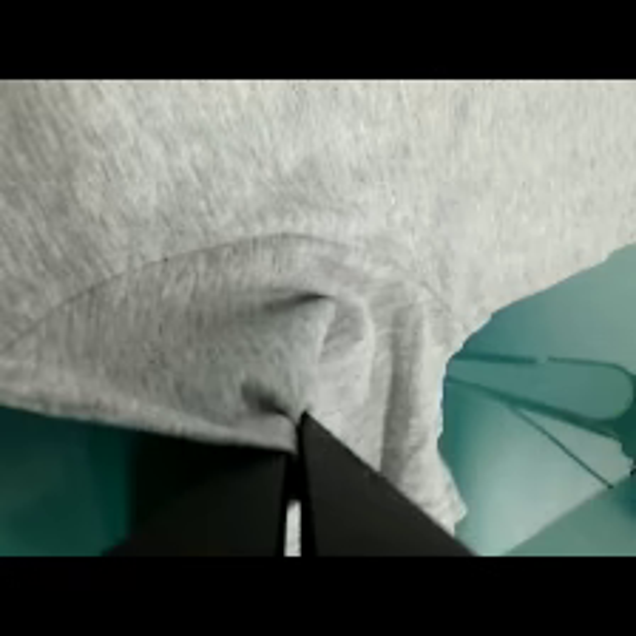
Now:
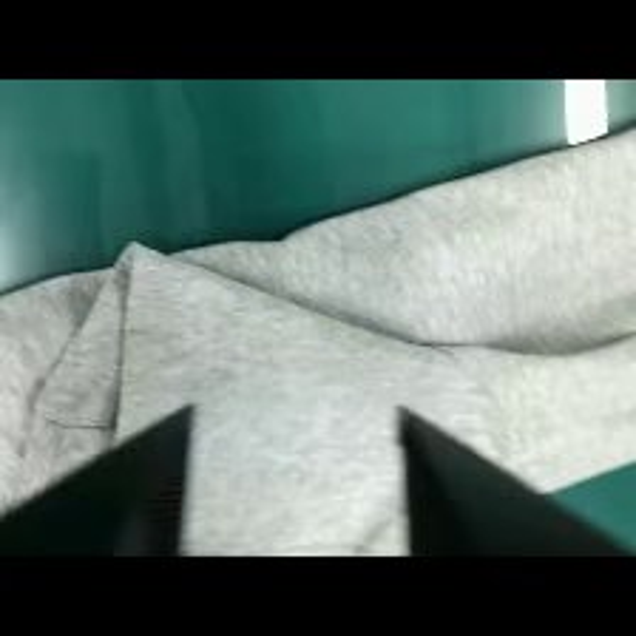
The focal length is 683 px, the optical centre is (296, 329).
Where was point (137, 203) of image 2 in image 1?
out of view
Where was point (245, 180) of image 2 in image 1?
out of view
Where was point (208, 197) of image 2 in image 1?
out of view
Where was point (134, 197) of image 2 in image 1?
out of view
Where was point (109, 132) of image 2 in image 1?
out of view
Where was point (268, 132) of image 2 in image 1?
out of view
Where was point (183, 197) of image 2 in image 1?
out of view
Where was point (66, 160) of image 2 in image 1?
out of view
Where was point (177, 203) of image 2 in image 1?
out of view
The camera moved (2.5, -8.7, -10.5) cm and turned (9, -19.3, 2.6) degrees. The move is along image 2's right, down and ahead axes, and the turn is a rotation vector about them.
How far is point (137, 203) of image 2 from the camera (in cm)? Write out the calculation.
Same point in image 1: out of view, so can't triangulate
Depth by eye: about 28.1 cm
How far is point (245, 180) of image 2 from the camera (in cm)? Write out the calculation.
Same point in image 1: out of view, so can't triangulate
Depth by eye: about 29.3 cm
